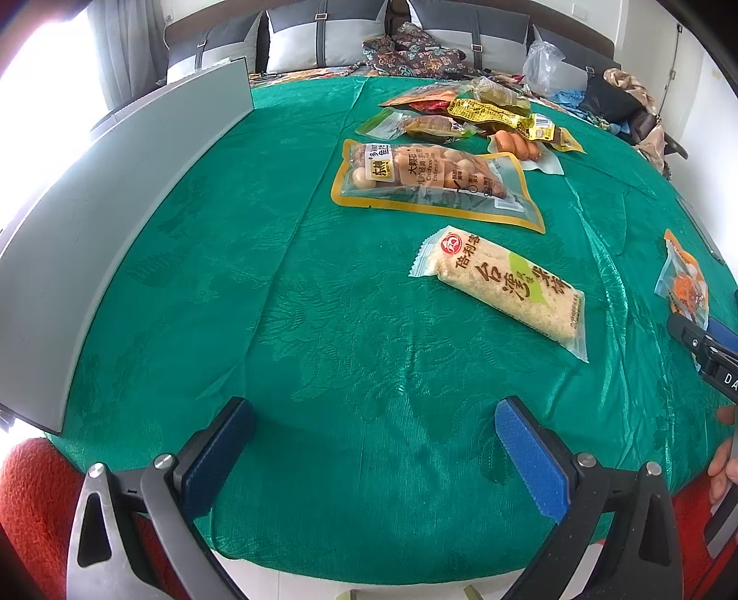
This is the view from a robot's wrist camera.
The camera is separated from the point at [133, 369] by 0.12 metres.
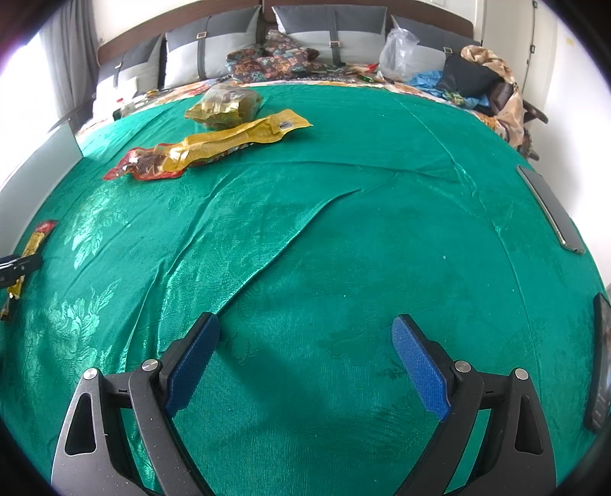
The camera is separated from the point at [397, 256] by 0.14 metres.
